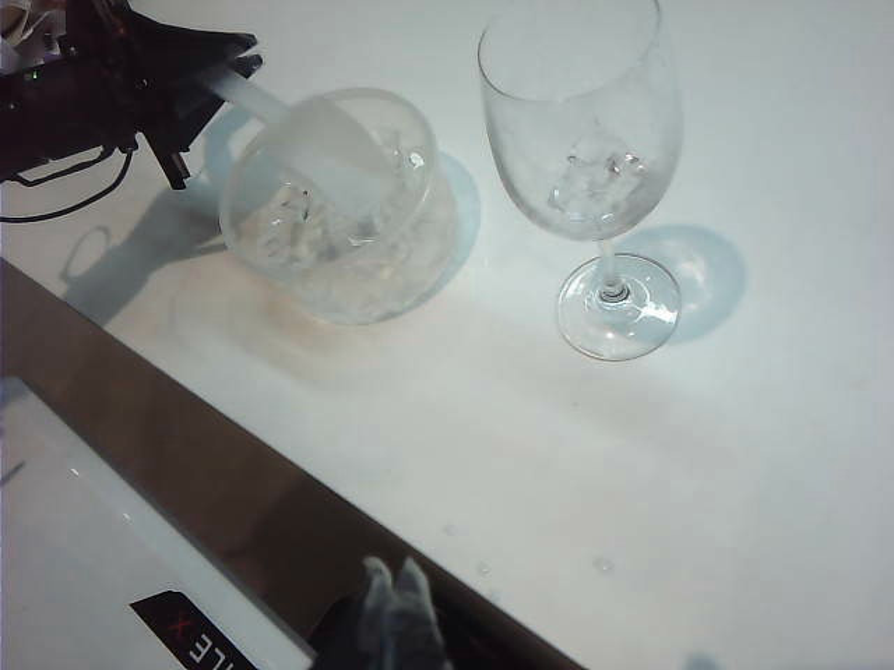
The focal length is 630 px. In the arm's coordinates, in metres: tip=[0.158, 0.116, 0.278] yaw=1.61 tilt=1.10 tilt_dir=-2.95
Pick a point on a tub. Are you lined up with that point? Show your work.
Tub: at (337, 210)
Going straight down, the gripper lands: below the picture
Gap right in the picture ≈ -0.151 m
Gap up in the picture ≈ 0.288 m
Picture right, in the arm's axes = (cos(yaw), sin(yaw)) = (cos(1.61), sin(1.61)) = (-0.039, 0.999)
Picture up, in the arm's axes = (-sin(yaw), cos(yaw)) = (-0.999, -0.039)
Move = gap right × picture right + gap up × picture up = -0.151 × (-0.039, 0.999) + 0.288 × (-0.999, -0.039) = (-0.282, -0.162) m
Goal = tip + move = (0.158, 0.116) + (-0.282, -0.162) = (-0.124, -0.046) m
Distance to move = √((-0.282)² + (-0.162)²) = 0.325 m
Lined up (within 0.02 m)? 0.325 ≥ 0.02, so no
